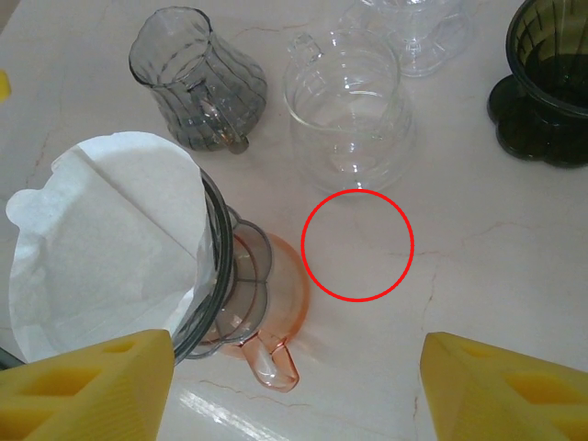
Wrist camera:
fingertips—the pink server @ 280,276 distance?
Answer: about 21.3 centimeters
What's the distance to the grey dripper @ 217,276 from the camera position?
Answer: about 14.6 centimeters
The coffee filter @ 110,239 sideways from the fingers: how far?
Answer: 9.1 centimeters to the left
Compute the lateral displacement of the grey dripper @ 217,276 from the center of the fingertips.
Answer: 3.2 centimeters to the left
